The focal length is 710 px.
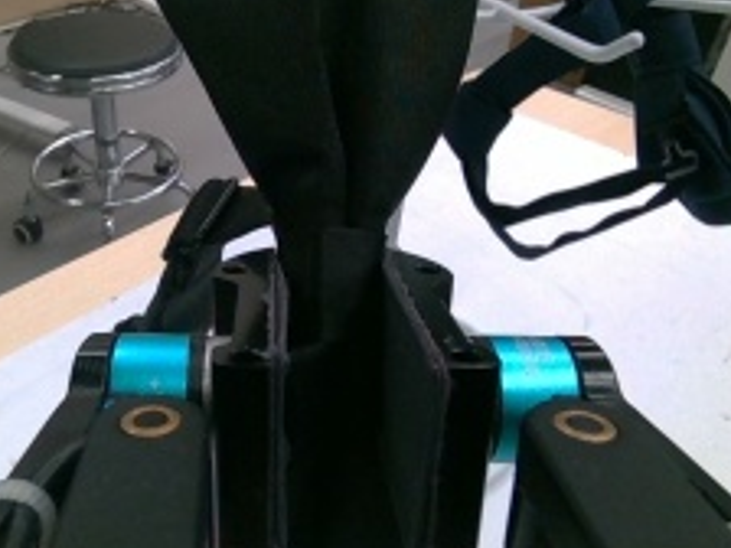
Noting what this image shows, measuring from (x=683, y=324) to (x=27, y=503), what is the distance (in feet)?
1.403

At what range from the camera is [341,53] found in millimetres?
78

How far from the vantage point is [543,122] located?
2.050 feet

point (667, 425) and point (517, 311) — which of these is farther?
point (517, 311)

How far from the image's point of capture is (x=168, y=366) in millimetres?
83

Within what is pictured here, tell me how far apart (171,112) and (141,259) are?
5.099ft

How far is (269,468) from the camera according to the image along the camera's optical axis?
80 mm

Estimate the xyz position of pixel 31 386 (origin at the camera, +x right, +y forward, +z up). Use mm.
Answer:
(-169, 336, -57)

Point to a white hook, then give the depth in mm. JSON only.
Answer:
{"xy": [693, 1], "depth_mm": 224}

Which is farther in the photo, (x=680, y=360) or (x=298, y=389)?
(x=680, y=360)

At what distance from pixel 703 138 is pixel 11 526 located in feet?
0.745

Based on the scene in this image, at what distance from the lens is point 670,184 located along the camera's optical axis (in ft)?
0.805

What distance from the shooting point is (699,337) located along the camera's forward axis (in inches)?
16.86

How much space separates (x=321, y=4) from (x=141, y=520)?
55 millimetres

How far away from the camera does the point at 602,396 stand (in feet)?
0.275

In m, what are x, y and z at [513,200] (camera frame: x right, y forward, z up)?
(0.102, 0.521, 0.052)

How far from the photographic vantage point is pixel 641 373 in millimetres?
398

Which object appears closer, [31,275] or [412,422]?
[412,422]
